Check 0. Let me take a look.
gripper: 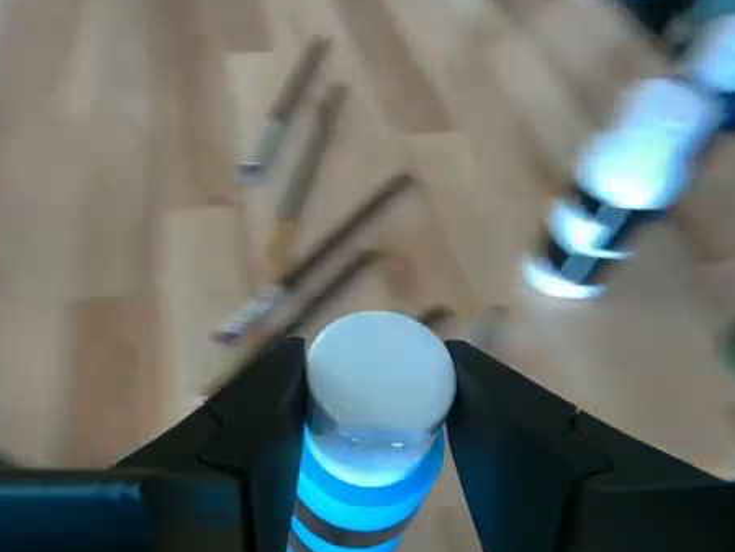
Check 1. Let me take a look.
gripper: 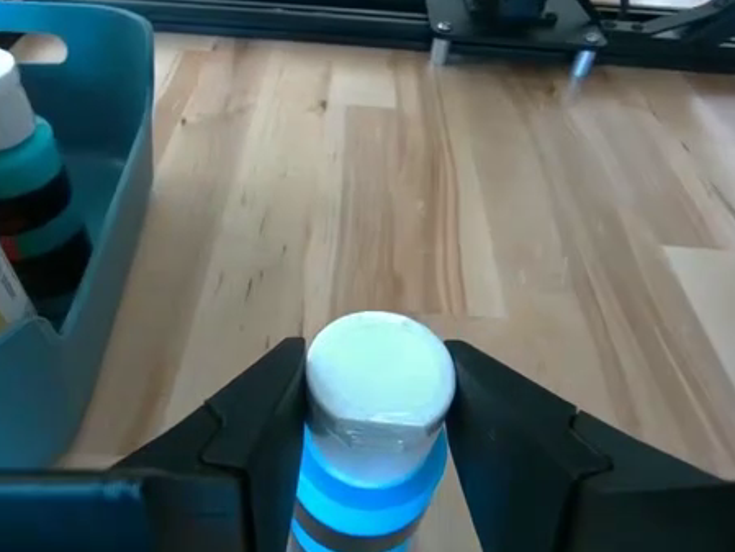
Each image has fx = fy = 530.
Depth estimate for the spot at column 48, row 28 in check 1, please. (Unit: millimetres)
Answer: Estimated at 236 mm.
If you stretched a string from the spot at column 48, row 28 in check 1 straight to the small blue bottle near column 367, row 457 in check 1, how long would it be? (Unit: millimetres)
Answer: Straight line: 254 mm.
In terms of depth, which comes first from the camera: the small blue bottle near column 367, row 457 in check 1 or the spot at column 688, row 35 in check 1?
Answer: The small blue bottle near column 367, row 457 in check 1 is in front.
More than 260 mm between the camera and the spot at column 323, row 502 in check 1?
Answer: Nope.
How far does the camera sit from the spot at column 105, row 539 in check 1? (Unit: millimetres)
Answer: About 34 mm from the camera.
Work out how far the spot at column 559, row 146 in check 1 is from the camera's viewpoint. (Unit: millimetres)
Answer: About 335 mm.
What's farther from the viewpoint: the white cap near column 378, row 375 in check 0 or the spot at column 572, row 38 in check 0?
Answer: Looks like the spot at column 572, row 38 in check 0.
